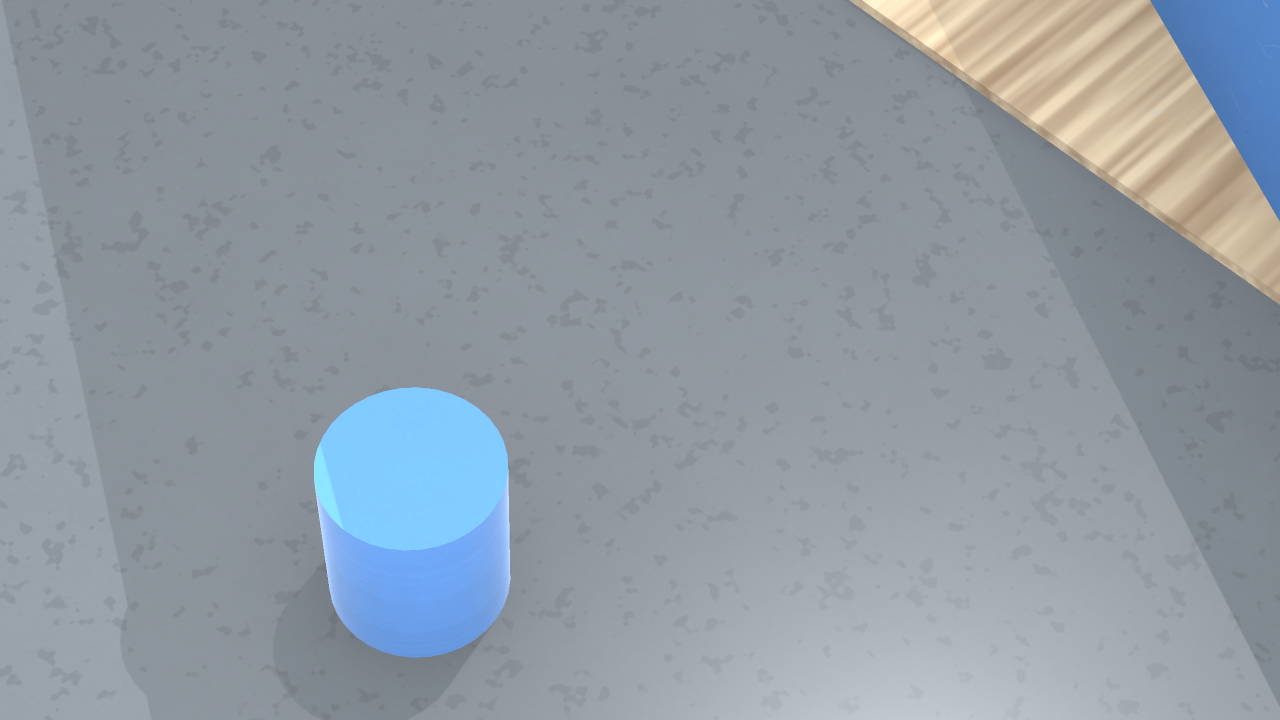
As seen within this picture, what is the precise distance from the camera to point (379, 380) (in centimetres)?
33.7

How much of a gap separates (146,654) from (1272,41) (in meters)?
0.182

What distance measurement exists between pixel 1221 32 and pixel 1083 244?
0.131ft

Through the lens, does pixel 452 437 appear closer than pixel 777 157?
Yes

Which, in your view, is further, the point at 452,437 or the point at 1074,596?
the point at 1074,596

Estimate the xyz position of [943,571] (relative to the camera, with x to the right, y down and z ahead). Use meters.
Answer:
(0.041, 0.029, 0.322)

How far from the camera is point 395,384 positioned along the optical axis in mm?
337

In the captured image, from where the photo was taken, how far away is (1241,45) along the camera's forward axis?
1.170 ft

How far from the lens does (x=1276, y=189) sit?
356 millimetres

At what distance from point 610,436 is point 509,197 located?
0.046 meters

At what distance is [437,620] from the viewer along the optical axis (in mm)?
304

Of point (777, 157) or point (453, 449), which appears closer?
point (453, 449)

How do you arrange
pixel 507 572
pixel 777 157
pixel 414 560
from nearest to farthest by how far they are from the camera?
pixel 414 560
pixel 507 572
pixel 777 157

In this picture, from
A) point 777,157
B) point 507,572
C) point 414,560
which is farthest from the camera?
point 777,157

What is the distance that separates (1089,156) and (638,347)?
7.8 cm

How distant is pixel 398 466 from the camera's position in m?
0.296

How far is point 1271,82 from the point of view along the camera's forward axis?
0.350m

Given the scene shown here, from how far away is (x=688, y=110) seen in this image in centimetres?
36.9

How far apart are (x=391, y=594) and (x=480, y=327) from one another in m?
0.057

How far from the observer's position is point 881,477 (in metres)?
0.330

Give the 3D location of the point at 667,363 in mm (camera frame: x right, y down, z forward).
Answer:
(4, 1, 340)

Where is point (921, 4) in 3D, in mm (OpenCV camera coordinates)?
(45, -57, 381)
